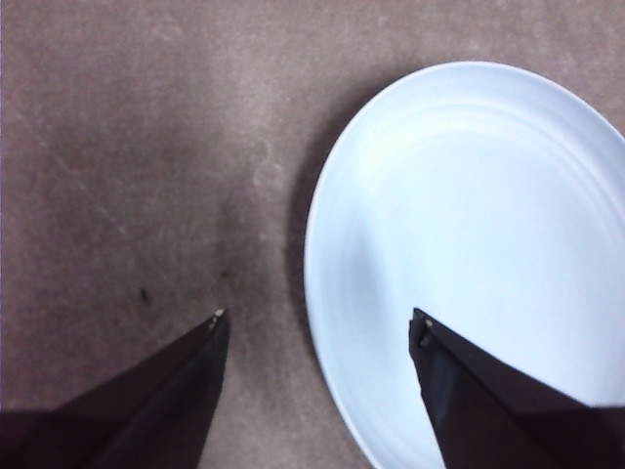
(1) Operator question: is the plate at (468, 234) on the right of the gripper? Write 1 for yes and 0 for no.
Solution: 1
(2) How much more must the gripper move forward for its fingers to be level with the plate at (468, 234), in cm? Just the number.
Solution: 8.8
